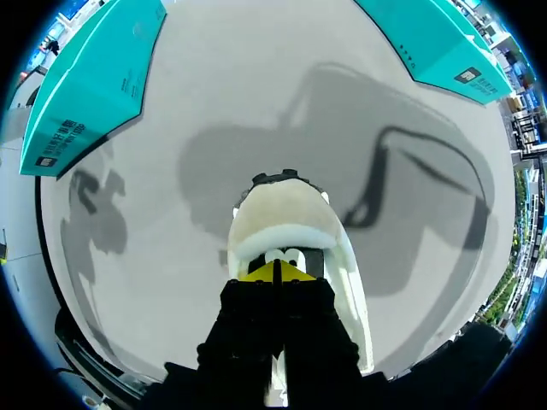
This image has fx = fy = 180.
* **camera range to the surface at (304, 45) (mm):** 180
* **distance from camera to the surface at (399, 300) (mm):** 181
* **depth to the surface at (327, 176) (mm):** 181
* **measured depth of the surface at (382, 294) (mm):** 181
